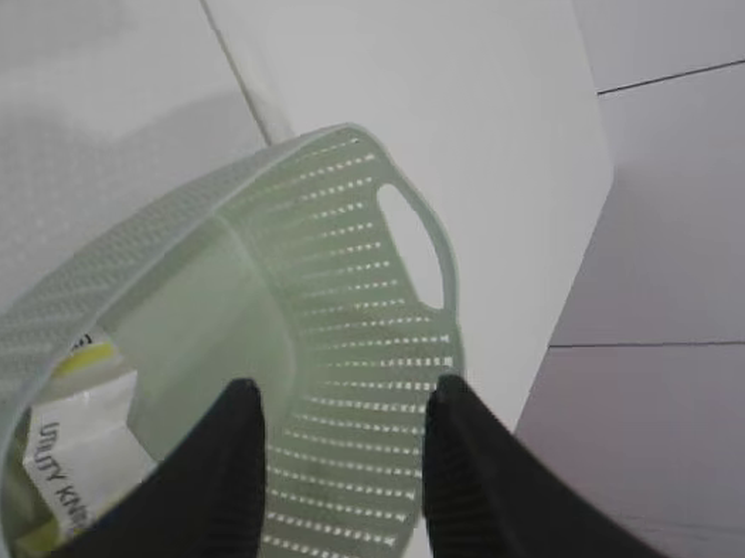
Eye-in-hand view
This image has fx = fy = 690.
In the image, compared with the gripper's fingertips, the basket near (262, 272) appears higher.
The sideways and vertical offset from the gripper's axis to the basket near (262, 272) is 3.6cm to the left and 8.2cm down.
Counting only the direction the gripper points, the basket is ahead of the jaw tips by 21.7cm.
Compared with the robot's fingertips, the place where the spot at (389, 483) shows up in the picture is lower.
